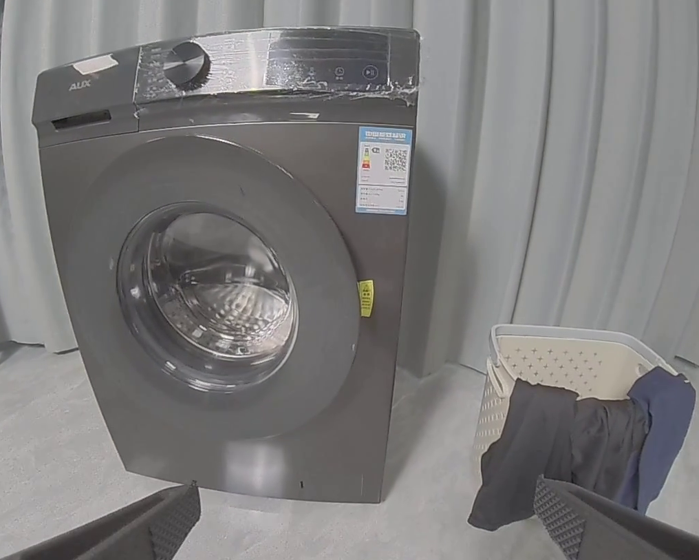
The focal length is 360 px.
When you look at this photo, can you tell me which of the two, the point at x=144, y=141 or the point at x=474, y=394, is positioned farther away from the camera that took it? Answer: The point at x=474, y=394.
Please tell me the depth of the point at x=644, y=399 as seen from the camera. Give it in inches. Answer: Approximately 19.1 inches.
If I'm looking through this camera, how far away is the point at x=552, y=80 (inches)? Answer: Approximately 35.0 inches.
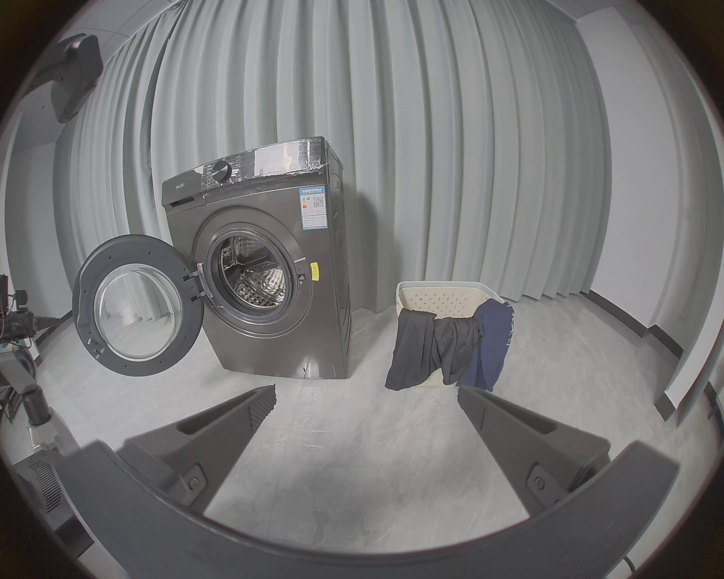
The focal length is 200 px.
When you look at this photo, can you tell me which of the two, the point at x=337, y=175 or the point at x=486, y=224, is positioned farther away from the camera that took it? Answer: The point at x=486, y=224.
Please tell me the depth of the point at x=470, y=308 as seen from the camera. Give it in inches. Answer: Approximately 31.2 inches.
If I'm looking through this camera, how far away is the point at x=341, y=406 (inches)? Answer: Approximately 25.5 inches.
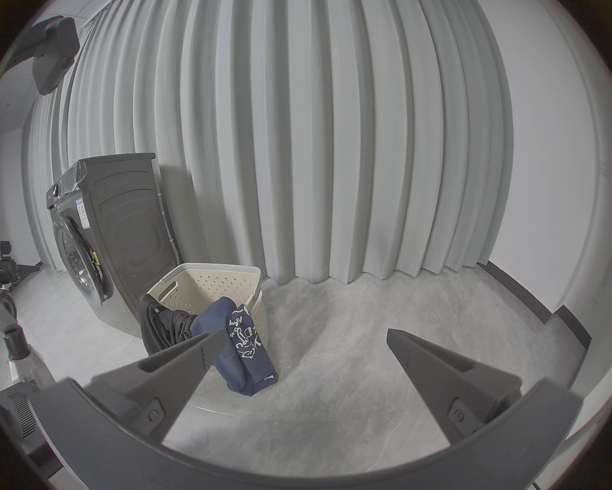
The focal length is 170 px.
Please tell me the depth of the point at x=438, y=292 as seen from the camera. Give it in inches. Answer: Approximately 35.8 inches.
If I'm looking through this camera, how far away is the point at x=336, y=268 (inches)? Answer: Approximately 40.8 inches.
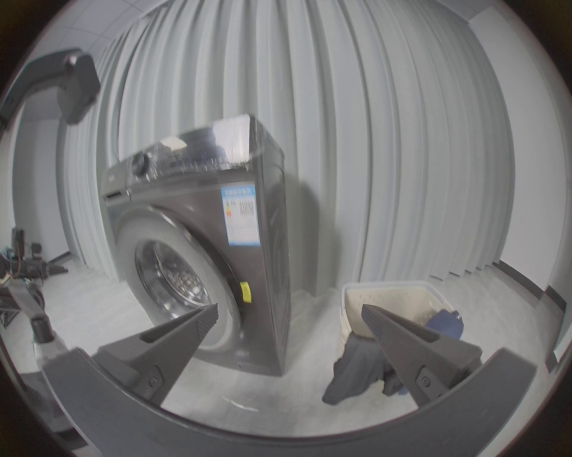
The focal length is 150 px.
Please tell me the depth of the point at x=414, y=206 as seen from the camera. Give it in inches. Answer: Approximately 28.9 inches.
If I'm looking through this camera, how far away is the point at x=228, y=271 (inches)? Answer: Approximately 12.7 inches.
